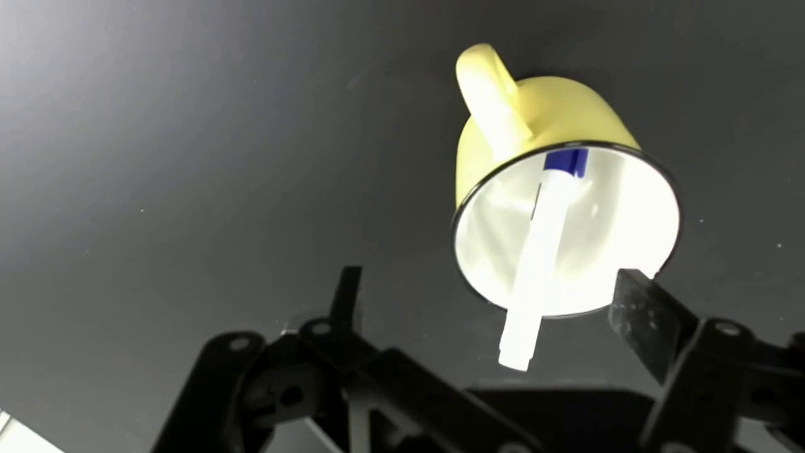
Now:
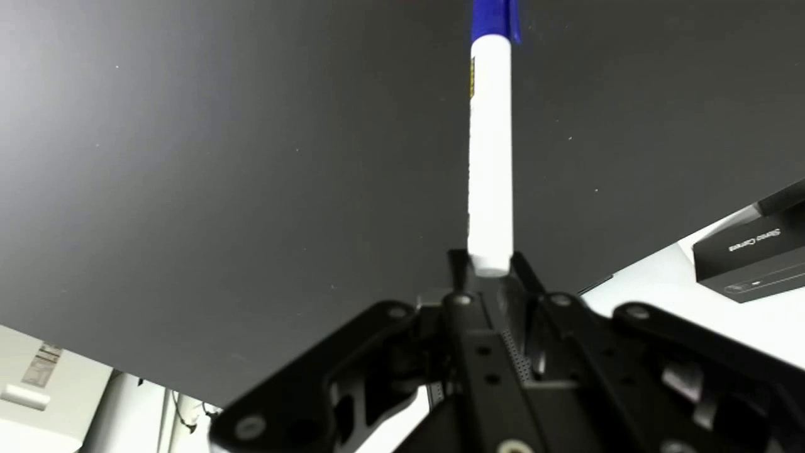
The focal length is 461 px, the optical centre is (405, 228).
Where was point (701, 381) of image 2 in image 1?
on the gripper
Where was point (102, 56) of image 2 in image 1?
[132, 200]
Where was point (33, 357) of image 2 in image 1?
out of view
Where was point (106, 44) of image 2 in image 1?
[141, 195]
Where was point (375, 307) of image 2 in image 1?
on the gripper
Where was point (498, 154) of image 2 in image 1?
moved
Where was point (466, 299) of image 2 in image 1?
on the gripper
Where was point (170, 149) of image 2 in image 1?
[156, 279]
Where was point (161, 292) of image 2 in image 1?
[82, 370]
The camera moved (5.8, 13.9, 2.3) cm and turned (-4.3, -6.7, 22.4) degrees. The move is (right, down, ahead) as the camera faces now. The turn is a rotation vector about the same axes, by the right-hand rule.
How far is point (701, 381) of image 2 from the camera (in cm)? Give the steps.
In image 1: it moves with the camera, so can't triangulate
Depth ≈ 10.4 cm
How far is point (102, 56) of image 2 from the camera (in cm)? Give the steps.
In image 1: (132, 200)
Lens distortion: small
Without the rotation = (132, 200) rotated by (4.3, 6.7, -22.4) degrees = (202, 259)
Shift in y = 259 − 56 = 203 px
Pixels from centre = 259 − 228 = 31 px
Depth = (focal length × move down − pixels from centre × move ahead) / shift = (461 × 13.9 − 31 × 2.3) / 203 = (6407.9 − 71.3) / 203 = 6336.6 / 203 = 31.2 cm
